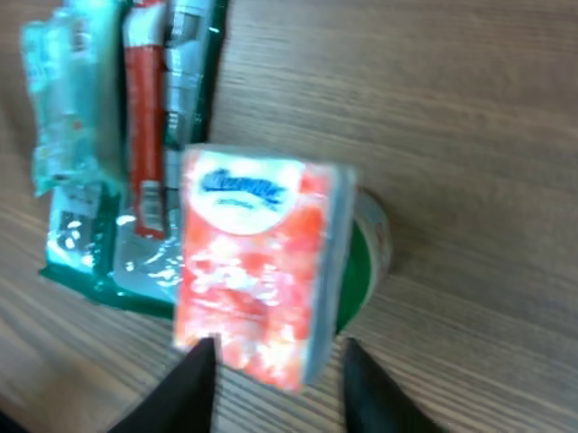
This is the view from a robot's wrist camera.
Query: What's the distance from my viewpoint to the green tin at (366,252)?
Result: 6.1 inches
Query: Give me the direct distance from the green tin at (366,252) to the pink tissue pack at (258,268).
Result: 2.0 inches
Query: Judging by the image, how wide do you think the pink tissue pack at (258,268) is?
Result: 2.1 inches
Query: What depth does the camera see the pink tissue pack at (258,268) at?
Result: 4.8 inches
